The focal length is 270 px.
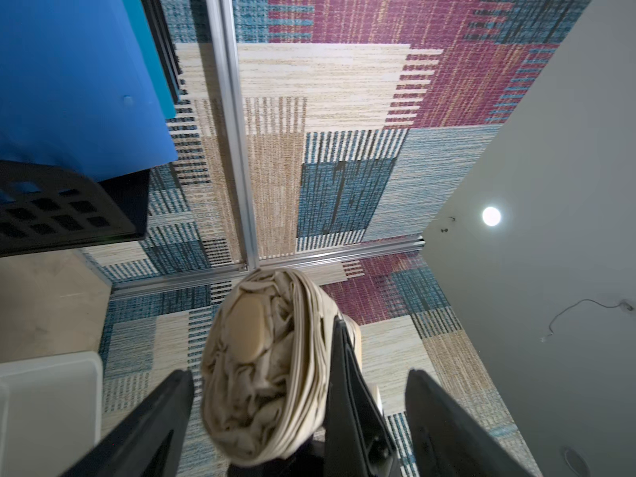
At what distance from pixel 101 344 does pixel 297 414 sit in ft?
2.591

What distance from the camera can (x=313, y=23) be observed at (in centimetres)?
35.8

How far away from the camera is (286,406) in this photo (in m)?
0.096

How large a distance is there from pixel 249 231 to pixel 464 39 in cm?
53.4

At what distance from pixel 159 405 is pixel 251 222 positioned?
57.1 cm

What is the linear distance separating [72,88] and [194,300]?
2.111 feet

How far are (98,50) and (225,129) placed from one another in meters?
0.288

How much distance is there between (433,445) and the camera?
87 millimetres

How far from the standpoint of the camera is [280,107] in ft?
1.449

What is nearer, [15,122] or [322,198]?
[15,122]

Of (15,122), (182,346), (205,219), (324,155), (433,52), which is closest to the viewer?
(15,122)

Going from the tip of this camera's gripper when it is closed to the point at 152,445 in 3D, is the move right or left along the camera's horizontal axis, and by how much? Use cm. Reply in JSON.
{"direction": "left", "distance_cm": 3.4}

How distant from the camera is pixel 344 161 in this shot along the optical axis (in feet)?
1.868

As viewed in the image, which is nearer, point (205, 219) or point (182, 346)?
point (205, 219)

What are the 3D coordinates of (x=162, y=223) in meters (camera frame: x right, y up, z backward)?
(-0.353, 0.031, -0.580)

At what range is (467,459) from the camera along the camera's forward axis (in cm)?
7.2

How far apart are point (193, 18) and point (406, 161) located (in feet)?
1.551

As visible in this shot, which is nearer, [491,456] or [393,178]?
[491,456]

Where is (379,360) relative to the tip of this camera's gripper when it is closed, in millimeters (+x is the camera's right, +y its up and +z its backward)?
(155, -238, -591)

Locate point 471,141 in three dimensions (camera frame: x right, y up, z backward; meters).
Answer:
(0.342, 0.207, -0.619)

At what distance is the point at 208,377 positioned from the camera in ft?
0.359

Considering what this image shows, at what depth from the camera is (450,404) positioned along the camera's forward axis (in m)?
0.082

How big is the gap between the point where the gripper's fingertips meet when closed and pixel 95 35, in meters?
0.228

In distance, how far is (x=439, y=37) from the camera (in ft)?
1.373

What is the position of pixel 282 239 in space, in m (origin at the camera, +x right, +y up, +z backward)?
(-0.103, -0.001, -0.738)

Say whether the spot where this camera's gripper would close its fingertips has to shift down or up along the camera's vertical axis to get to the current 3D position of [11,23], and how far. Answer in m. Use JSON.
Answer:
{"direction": "up", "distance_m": 0.162}

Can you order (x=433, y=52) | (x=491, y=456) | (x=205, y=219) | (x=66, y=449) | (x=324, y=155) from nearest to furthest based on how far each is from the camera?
(x=491, y=456), (x=66, y=449), (x=433, y=52), (x=324, y=155), (x=205, y=219)
